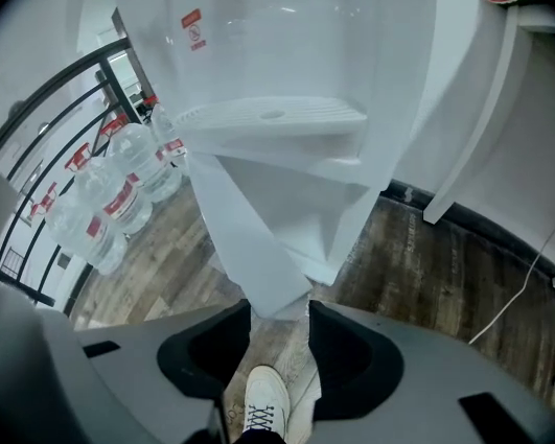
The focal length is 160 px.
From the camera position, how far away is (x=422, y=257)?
404mm

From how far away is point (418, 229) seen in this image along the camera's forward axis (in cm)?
45.8

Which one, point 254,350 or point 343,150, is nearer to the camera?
point 343,150

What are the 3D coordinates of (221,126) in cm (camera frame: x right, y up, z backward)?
(-5.1, 8.6, -12.6)

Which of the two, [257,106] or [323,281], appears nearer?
[257,106]

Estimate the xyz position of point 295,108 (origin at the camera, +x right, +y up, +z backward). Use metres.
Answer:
(0.013, 0.086, -0.104)

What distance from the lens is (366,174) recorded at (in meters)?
0.111

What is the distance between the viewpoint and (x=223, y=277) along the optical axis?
491 millimetres

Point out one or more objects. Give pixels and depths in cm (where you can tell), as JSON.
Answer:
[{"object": "drip tray", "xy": [276, 118], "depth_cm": 10.1}, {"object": "white cable", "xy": [525, 283]}]

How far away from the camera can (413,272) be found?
388mm

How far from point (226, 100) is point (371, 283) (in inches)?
20.68

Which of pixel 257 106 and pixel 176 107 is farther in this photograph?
pixel 176 107

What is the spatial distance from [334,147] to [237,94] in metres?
0.116

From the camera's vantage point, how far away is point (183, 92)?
0.149m

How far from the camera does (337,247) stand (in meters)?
0.283

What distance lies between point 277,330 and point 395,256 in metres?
0.429

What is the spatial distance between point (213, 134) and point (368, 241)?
521mm

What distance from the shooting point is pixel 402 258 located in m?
0.421
